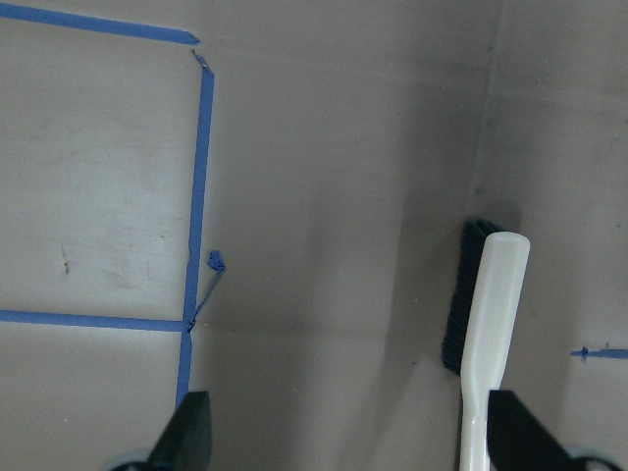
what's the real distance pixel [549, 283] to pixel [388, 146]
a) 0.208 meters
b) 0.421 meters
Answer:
a) 0.208 meters
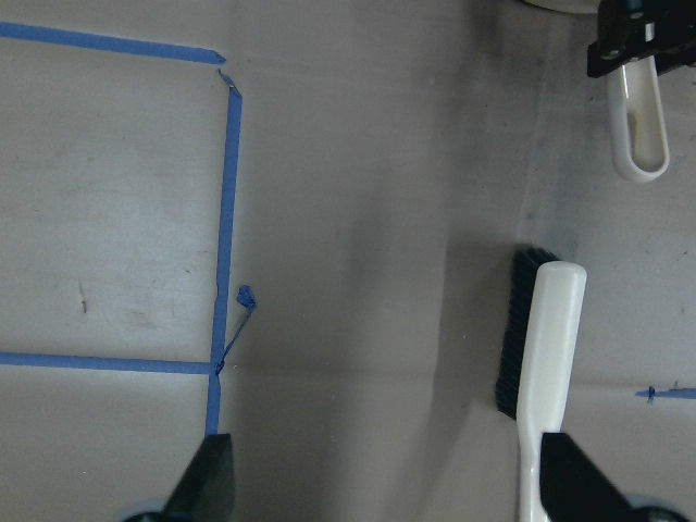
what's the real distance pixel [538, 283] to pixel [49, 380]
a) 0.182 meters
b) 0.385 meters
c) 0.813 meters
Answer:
b) 0.385 meters
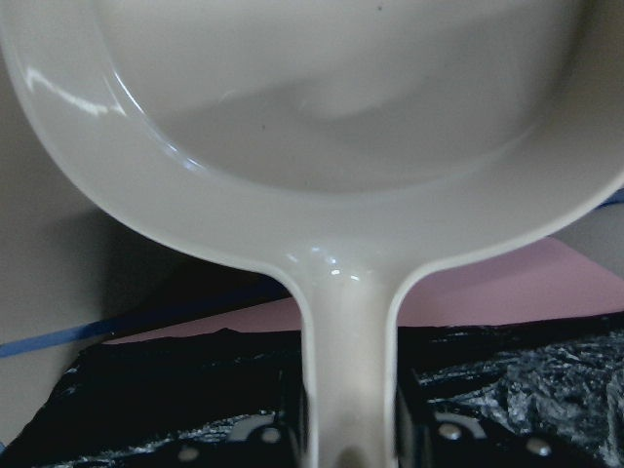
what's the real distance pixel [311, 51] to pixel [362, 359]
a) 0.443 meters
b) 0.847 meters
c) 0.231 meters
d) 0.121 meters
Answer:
d) 0.121 meters
